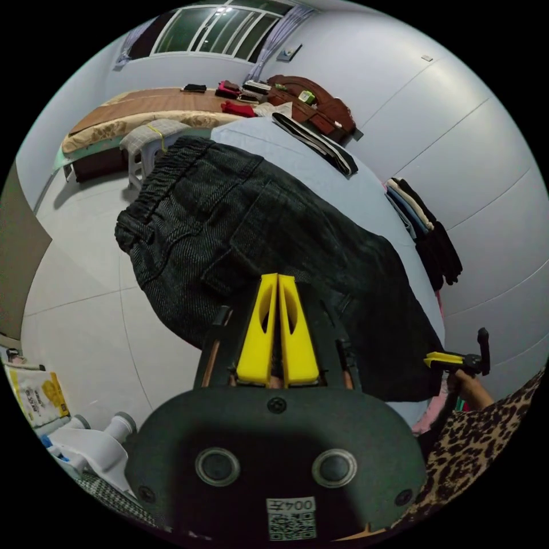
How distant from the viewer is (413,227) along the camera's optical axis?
0.77 metres

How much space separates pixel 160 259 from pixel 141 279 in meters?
0.03

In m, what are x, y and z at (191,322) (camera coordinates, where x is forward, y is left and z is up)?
(0.130, 0.079, -0.038)

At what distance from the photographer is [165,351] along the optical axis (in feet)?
0.39

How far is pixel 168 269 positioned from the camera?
13.3 centimetres

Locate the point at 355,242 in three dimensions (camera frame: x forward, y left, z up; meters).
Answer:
(0.286, -0.149, 0.074)

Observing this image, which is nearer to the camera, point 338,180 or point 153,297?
point 153,297

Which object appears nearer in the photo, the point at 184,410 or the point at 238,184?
the point at 184,410

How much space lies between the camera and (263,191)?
18.6 centimetres

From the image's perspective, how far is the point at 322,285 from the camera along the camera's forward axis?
0.712 feet

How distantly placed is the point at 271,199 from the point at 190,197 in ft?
0.33

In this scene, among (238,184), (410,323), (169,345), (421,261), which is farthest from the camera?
(421,261)

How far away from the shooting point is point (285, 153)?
1.215 ft

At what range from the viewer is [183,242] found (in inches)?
5.34

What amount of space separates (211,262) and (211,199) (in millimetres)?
74

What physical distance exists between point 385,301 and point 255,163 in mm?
345

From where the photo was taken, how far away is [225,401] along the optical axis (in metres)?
0.04

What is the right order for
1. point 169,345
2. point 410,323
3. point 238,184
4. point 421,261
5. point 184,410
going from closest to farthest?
point 184,410 < point 169,345 < point 238,184 < point 410,323 < point 421,261

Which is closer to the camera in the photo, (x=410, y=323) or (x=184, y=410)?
(x=184, y=410)

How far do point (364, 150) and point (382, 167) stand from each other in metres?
0.27

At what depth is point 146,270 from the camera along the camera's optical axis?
0.13 m

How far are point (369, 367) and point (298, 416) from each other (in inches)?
9.49

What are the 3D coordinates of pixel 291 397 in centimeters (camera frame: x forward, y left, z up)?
(4.8, -0.5, -4.1)
